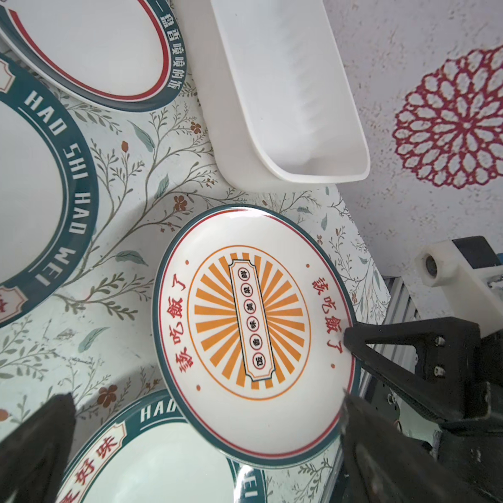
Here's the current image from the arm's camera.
pointing at the teal-rimmed plate at (158, 462): required horizontal and vertical move Correction is 1.5 inches left and 5.5 inches down.
Compute the up-down displacement of the white plastic bin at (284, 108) from the gripper's pointing axis in the gripper frame. Go 2.9 inches up.
From the wrist camera view, is the orange sunburst plate at (252, 322) on the gripper's left side? Answer yes or no. no
